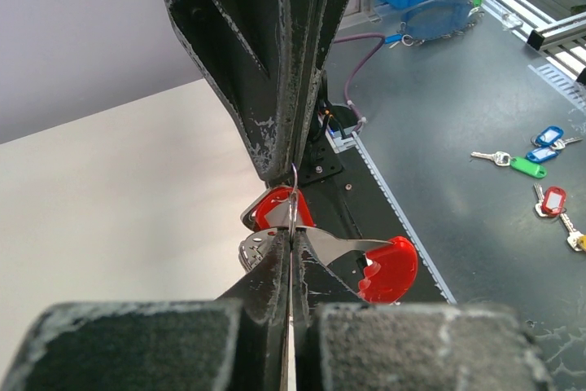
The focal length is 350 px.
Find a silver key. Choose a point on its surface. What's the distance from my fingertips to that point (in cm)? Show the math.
Where the fingertips would meet: at (292, 238), depth ≈ 14.9 cm
Silver key: at (573, 239), depth ≈ 43.0 cm
Ahead = object depth − fingertip depth = 43.0 − 14.9 = 28.1 cm
Right of the fingertips ≈ 34.6 cm
Down from the fingertips ≈ 3.6 cm
Distance = √(ahead² + right² + down²) = √(28.1² + 34.6² + 3.6²) = 44.7 cm
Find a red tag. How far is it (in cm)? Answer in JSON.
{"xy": [556, 195], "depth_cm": 46.2}
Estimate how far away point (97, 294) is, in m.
0.488
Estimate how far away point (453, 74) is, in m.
0.621
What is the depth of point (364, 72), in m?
0.659
